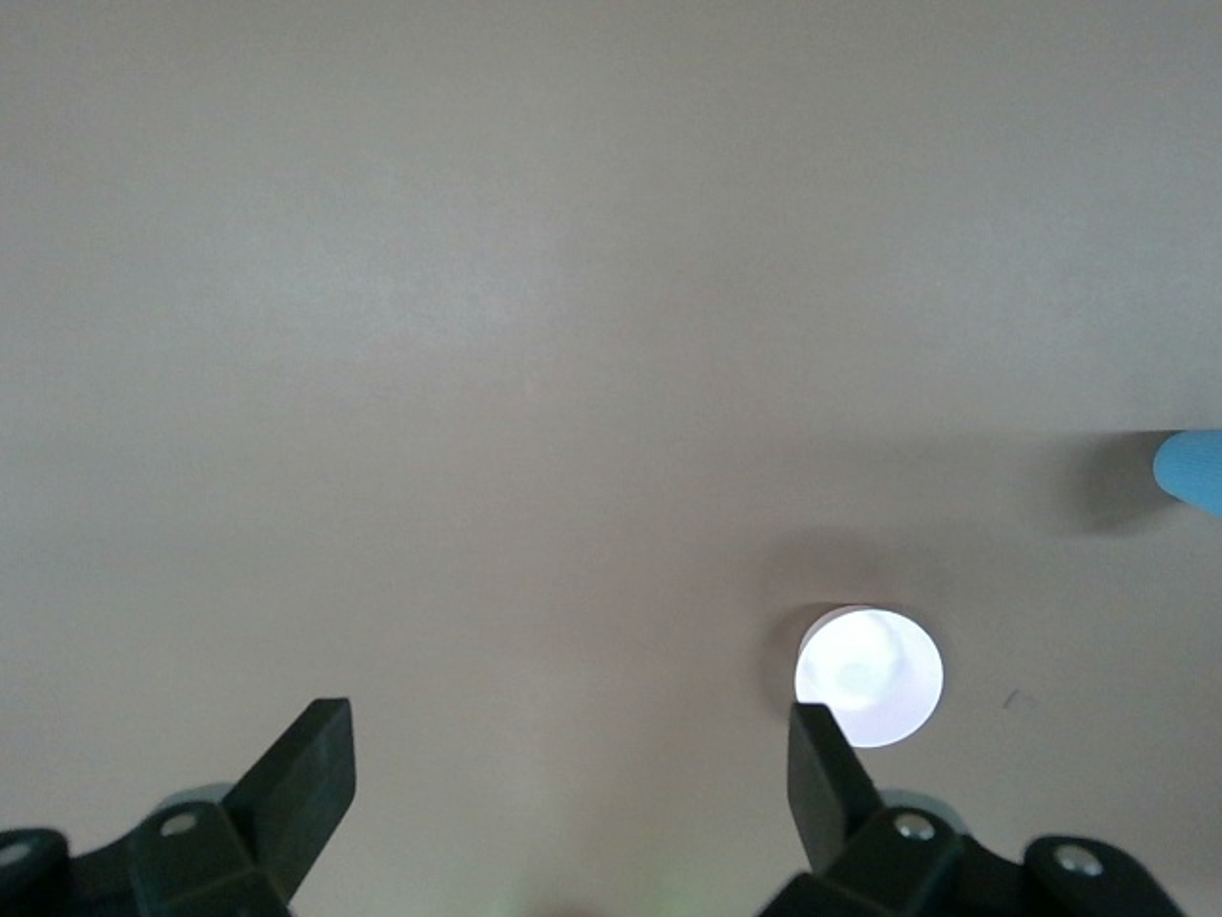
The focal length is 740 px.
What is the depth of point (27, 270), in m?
0.626
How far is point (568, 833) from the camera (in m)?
0.686
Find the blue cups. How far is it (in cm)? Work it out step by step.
Location: (1194, 472)
Opposite edges: (1187, 432), (1187, 503)
Size in the image = 503 - 432 = 71 px
Real size ≈ 5.8 cm
Depth = focal length * real size / size in the image = 740 * 5.8 / 71 = 60.5 cm
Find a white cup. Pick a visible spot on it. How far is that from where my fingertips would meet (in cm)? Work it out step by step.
Where the fingertips would meet: pixel (570, 746), depth ≈ 16.4 cm
White cup: pixel (869, 677), depth ≈ 64.1 cm
Forward = object depth - fingertip depth = 64.1 - 16.4 = 47.7 cm
Right of the fingertips ≈ 23.0 cm
Down from the fingertips ≈ 12.1 cm
Distance = sqrt(forward^2 + right^2 + down^2) = sqrt(47.7^2 + 23.0^2 + 12.1^2) = 54.3 cm
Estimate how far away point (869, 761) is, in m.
0.660
